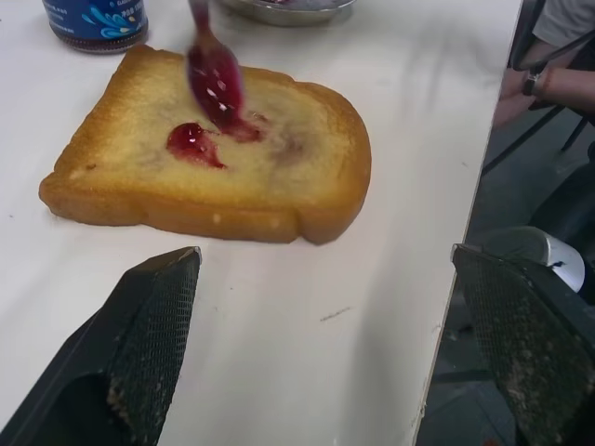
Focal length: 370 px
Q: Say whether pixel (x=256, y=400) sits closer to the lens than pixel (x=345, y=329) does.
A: Yes.
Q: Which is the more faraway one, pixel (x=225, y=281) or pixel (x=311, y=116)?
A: Pixel (x=311, y=116).
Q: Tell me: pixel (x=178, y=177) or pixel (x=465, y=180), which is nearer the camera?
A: Pixel (x=178, y=177).
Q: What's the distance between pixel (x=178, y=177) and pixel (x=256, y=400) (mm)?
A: 93mm.
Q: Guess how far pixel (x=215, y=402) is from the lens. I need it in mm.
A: 125mm.
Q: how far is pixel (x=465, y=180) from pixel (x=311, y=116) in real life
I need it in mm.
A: 97mm.
